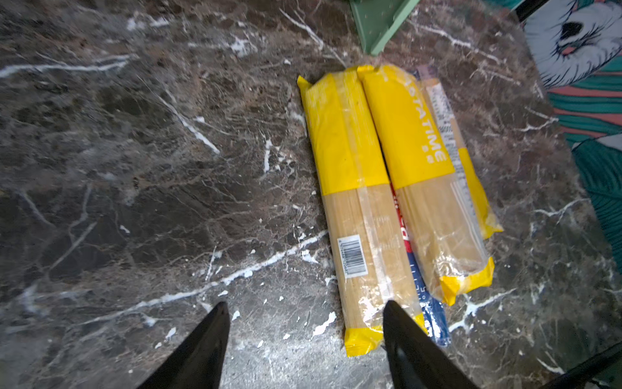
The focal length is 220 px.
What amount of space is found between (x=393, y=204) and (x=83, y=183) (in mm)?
305

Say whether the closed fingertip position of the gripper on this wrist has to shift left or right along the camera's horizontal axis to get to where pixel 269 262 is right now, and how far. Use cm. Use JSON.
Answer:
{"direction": "left", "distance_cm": 3.7}

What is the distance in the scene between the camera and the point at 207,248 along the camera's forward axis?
217 mm

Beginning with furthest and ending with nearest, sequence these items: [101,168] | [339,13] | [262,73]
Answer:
1. [339,13]
2. [262,73]
3. [101,168]

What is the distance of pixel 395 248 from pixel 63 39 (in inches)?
15.56

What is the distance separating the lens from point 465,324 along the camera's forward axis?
0.290 metres

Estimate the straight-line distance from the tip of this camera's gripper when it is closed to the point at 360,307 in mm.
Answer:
146

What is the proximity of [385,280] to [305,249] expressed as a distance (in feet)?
0.287

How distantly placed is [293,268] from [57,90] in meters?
0.282

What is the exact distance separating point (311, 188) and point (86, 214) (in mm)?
215

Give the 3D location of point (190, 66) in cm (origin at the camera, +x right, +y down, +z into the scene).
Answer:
(-13.5, -13.3, 25.6)

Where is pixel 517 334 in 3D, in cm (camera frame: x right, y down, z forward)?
(30.5, 19.6, 31.3)

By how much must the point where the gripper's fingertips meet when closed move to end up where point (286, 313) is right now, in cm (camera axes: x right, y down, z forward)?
(-1.8, 6.9, 13.0)

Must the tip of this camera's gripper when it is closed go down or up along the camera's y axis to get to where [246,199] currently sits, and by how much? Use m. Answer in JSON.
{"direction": "up", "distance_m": 0.039}

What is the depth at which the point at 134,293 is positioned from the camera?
191mm

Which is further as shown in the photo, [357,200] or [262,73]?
[262,73]

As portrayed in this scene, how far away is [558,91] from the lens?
0.556 m

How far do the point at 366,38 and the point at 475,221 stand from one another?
11.51 inches

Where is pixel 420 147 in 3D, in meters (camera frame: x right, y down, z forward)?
(0.135, -0.044, 0.255)

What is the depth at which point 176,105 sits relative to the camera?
0.241 meters

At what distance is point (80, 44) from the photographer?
0.740ft

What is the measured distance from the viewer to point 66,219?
18.8cm

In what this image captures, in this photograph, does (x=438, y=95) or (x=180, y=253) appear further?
(x=438, y=95)

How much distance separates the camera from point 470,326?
0.958 ft

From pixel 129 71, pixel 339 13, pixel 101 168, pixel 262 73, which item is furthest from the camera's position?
pixel 339 13

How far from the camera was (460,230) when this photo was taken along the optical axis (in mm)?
236

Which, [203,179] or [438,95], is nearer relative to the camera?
[203,179]
